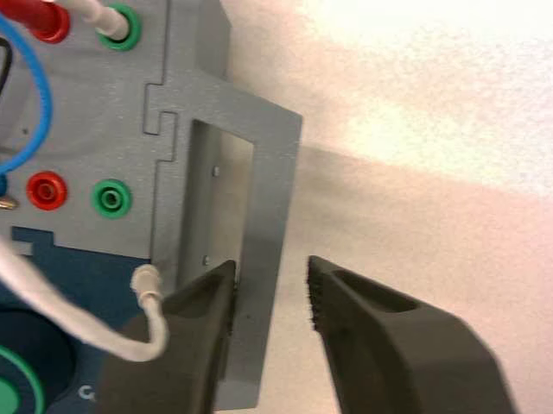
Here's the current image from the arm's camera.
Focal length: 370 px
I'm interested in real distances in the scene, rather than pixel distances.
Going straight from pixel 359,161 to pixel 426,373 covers 151 mm.
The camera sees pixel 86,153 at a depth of 126 mm.
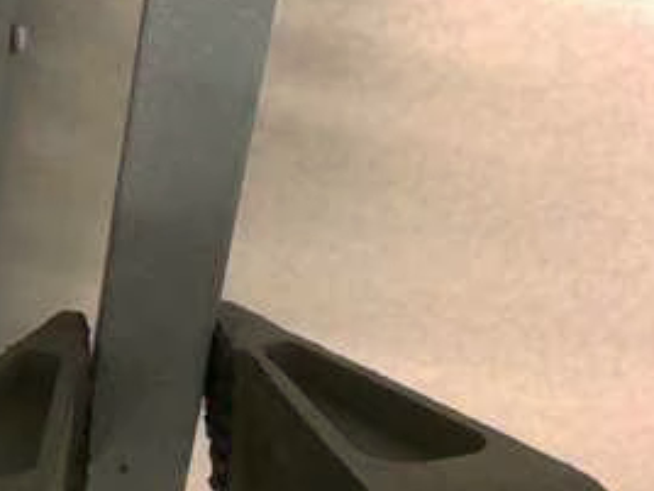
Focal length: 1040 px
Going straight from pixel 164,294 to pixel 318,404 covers 33 mm.
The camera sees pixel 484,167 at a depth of 223 mm.
